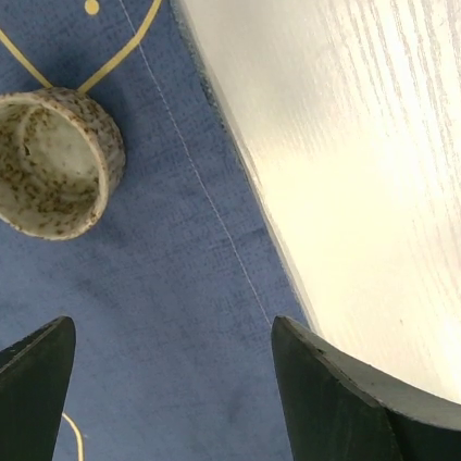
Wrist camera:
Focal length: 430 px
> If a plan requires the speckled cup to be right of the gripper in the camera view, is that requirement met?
no
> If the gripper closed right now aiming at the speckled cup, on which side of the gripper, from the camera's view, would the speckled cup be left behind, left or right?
left
